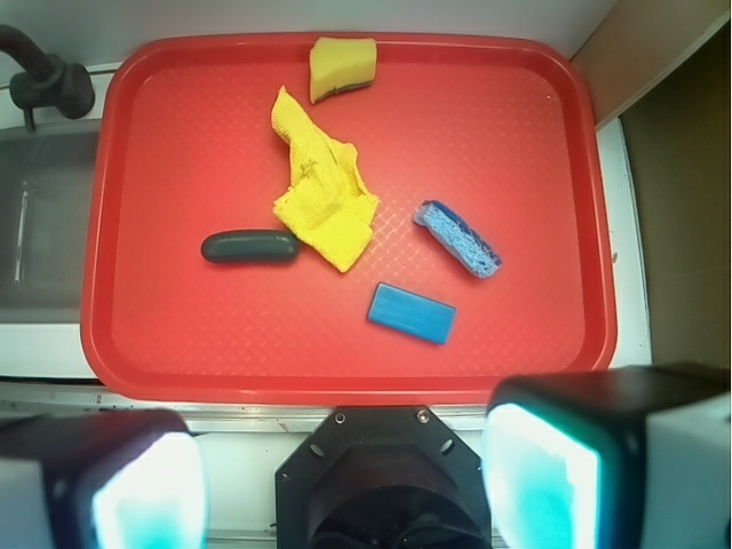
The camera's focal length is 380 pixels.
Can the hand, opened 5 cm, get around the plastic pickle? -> Yes
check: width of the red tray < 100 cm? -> Yes
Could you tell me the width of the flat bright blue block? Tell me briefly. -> Just about 3.0 cm.
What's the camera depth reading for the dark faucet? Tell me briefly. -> The depth is 25.9 cm.
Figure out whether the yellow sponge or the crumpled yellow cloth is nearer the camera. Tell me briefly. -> The nearer one is the crumpled yellow cloth.
